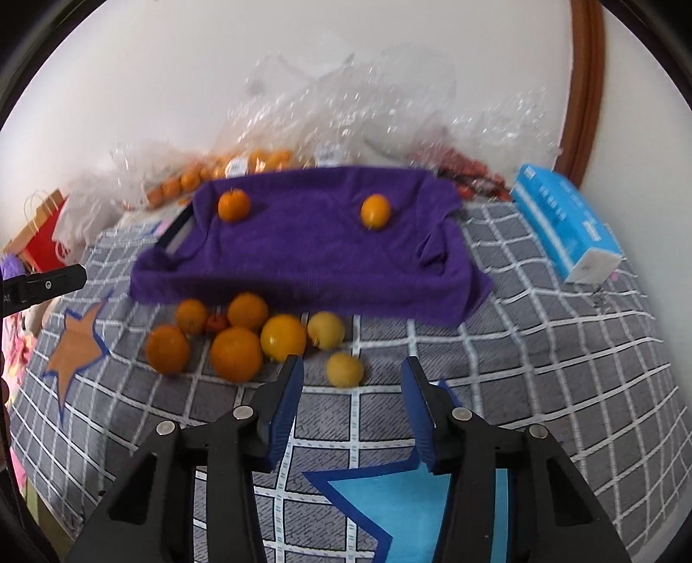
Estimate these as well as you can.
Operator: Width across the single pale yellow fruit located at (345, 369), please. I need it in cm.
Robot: ~2.5 cm.
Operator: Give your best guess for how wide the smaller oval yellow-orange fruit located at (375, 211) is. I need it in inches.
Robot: ~1.3 in.
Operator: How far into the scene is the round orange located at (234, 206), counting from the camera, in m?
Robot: ~0.289 m.
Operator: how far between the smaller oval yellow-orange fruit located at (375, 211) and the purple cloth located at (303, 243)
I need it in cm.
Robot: ~8.1 cm.
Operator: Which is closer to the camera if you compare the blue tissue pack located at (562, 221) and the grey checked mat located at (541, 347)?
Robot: The grey checked mat.
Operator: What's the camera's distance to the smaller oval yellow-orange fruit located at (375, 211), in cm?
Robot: ~26.3 cm.
